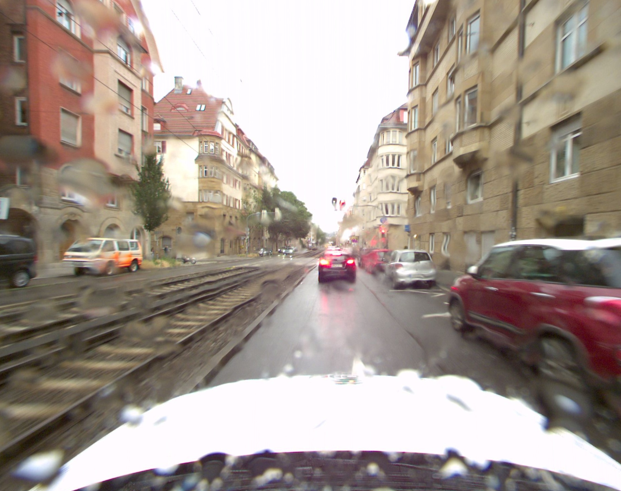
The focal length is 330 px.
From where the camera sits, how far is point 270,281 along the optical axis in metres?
16.1

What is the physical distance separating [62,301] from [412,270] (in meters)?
10.9

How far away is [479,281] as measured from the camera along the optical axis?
4808 millimetres

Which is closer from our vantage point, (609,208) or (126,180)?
(609,208)

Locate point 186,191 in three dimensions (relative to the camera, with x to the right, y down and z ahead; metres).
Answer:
(-16.73, -7.24, 46.48)

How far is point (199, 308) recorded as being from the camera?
8766 millimetres

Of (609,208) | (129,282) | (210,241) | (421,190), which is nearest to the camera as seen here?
(609,208)

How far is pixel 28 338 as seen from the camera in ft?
19.1

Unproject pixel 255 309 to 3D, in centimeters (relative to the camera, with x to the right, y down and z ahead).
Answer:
(-130, 154, 809)

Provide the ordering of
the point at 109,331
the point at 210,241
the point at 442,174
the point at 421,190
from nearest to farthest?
the point at 109,331
the point at 442,174
the point at 421,190
the point at 210,241

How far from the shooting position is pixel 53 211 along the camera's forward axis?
20.1 metres

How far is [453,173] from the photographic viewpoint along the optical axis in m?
18.4

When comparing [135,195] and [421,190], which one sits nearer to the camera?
[135,195]

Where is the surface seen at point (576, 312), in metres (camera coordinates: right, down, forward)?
(2.48, 0.61, 2.91)

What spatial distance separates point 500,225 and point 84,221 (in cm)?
2435

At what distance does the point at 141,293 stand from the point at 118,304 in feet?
10.4

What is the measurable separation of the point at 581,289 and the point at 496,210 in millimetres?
11800

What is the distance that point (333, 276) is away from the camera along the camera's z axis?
14.6m

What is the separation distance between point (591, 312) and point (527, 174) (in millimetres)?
10304

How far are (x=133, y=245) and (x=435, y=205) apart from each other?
18.9 metres

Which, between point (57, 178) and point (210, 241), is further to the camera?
point (210, 241)

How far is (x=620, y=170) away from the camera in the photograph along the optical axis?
7423mm

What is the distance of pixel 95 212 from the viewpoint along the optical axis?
23.5 metres
